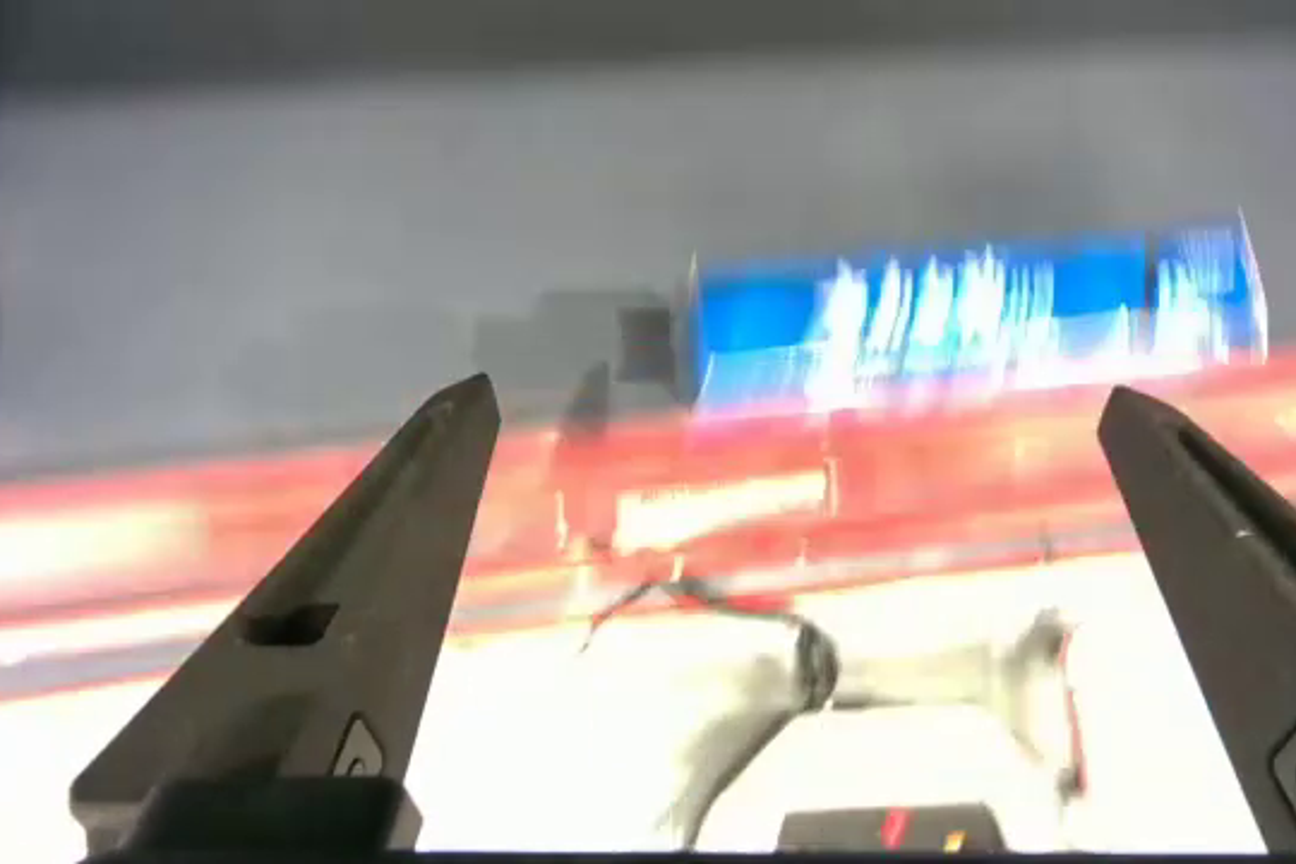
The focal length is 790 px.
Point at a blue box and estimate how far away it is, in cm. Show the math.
Position in the image: (824, 334)
Edges: (692, 345), (1261, 293)
Apparent size = √((1261 − 692)² + (345 − 293)²) = 571 px
Real size ≈ 18.1 cm
Distance from the camera = focal length × real size ÷ apparent size = 790 × 18.1 ÷ 571 = 25.0 cm
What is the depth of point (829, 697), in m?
0.28
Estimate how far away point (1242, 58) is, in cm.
32.4
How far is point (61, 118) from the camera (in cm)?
26.9
